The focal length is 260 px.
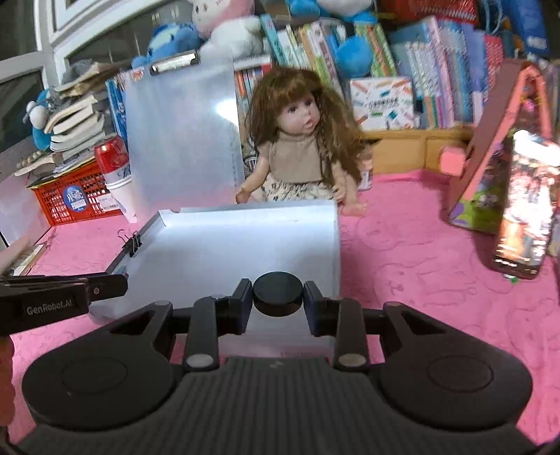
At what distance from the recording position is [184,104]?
422 millimetres

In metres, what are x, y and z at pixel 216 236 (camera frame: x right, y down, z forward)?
(-0.089, 0.020, 0.379)

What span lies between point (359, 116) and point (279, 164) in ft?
0.565

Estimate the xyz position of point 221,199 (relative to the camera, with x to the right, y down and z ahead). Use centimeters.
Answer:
(-9.8, -4.1, 44.5)

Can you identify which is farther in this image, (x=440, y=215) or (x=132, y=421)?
(x=440, y=215)

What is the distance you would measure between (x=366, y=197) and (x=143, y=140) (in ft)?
1.377

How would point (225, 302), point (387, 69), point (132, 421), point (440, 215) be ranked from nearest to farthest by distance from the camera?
point (132, 421) < point (225, 302) < point (440, 215) < point (387, 69)

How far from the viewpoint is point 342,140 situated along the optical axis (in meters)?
0.375

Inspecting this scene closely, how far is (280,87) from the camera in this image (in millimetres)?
327

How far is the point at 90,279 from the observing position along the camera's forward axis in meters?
0.138

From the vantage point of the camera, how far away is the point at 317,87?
13.38 inches

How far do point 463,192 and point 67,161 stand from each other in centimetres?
76.9

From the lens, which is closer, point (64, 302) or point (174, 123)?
point (64, 302)

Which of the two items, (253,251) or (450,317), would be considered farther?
(253,251)

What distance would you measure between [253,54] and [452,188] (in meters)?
0.415

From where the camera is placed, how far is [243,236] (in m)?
0.370

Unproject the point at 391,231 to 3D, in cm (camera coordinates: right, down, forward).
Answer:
(15.7, 1.1, 33.4)

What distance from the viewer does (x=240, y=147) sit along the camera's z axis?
17.06 inches

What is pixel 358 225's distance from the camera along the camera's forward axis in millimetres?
358

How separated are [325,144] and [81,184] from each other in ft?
1.864

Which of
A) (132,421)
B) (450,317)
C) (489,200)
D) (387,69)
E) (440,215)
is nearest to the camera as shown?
(132,421)

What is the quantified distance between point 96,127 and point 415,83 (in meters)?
0.634

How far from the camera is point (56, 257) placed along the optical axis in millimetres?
421
